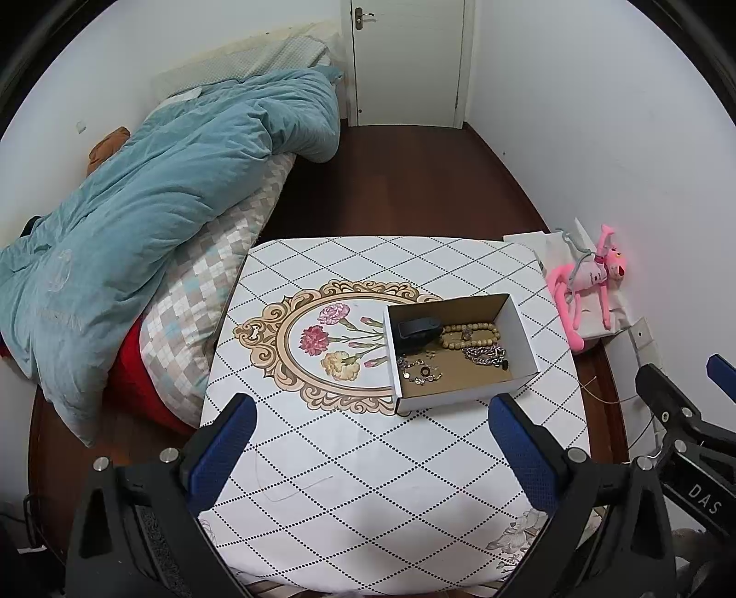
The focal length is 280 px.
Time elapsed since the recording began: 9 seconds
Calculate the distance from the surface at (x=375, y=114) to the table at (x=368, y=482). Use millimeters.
Roughly 2347 mm in a straight line.
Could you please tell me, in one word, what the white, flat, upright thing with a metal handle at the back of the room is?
Door
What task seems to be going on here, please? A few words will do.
Sorting jewelry in a box
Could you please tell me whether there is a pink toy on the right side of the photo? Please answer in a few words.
Yes, there is.
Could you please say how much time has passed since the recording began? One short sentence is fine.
9 seconds have passed since the recording began.
